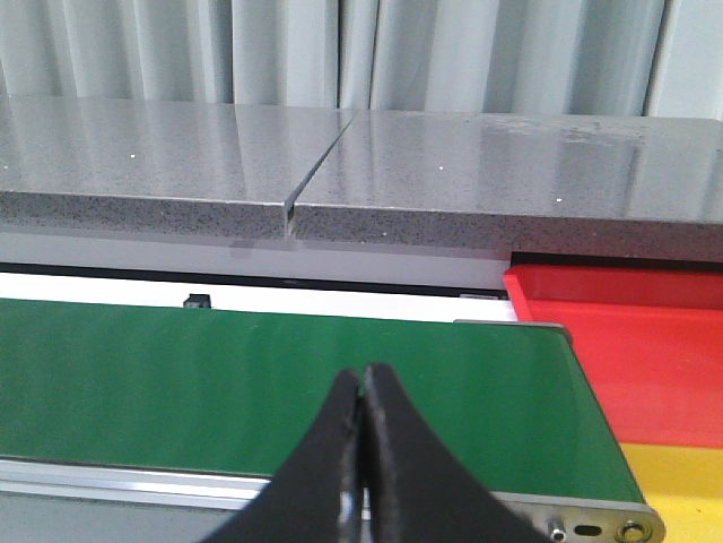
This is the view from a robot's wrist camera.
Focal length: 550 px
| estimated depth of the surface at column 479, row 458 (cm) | 27.0 |
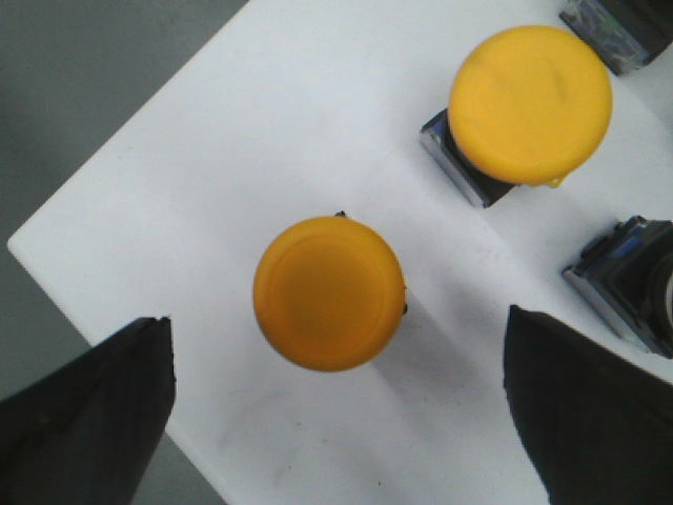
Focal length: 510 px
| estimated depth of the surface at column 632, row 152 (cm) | 19.3 |
